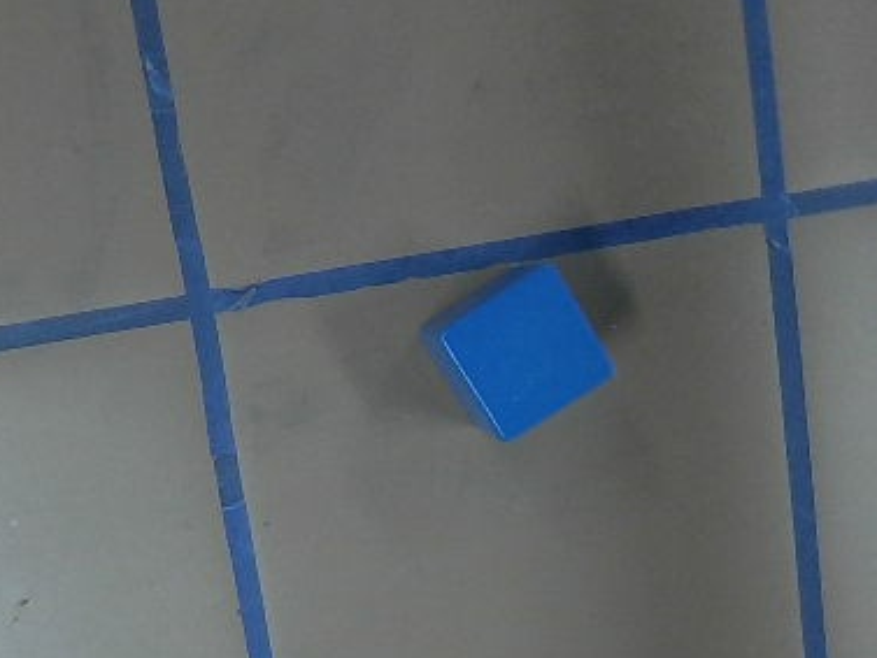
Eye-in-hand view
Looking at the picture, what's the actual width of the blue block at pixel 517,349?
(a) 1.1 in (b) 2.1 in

(b)

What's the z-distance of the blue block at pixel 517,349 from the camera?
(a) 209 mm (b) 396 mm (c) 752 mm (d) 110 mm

(b)

